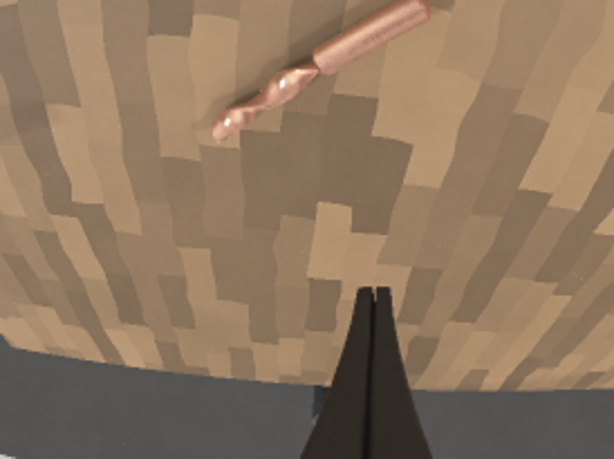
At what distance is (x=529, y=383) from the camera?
1.349 feet

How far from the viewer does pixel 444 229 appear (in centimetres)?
26.3

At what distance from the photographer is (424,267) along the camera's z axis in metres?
0.289

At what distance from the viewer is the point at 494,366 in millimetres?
384

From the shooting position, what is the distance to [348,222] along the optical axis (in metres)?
0.264

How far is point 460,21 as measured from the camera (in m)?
0.174

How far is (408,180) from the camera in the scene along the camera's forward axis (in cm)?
23.8

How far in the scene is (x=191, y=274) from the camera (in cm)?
31.0

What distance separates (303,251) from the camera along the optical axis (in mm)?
285
